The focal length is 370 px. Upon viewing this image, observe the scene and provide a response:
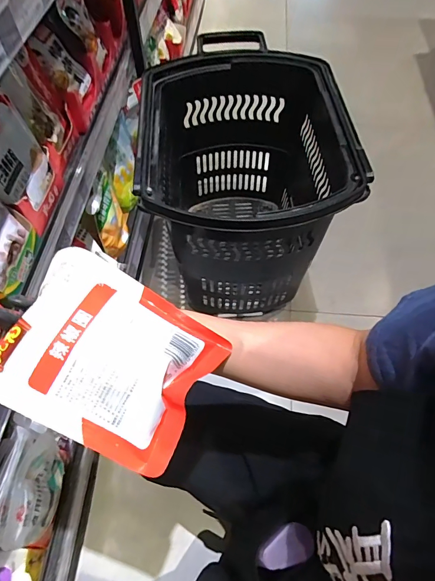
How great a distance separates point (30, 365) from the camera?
0.954ft

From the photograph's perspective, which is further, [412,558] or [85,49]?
[85,49]

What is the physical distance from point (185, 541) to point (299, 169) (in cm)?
88.3

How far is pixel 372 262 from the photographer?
3.311ft

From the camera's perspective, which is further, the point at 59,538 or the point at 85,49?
the point at 85,49

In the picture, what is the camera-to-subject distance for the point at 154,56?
118.2 cm

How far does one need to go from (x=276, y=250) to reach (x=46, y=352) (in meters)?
0.455

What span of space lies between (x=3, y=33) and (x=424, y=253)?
101.3 centimetres

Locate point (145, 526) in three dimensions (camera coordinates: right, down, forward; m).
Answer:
(-0.132, 0.435, 0.639)

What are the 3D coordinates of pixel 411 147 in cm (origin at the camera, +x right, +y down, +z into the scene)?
(65.2, -47.5, 130.9)

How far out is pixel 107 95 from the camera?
812mm

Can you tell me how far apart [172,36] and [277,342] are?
1352 millimetres

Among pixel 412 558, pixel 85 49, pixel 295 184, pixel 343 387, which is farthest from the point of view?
pixel 295 184

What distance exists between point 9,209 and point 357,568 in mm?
569

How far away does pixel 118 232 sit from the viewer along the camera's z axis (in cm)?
85.4

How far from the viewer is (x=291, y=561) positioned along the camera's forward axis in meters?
0.311

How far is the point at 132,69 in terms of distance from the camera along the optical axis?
934 millimetres

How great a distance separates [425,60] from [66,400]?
1979mm

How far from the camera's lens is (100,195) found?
0.762 metres

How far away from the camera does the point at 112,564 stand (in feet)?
1.979

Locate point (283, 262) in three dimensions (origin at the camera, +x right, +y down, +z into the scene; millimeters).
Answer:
(125, -50, 710)

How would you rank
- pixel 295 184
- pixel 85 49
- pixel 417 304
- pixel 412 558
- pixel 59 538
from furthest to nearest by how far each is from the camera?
pixel 295 184
pixel 85 49
pixel 59 538
pixel 417 304
pixel 412 558

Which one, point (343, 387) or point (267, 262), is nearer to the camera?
point (343, 387)
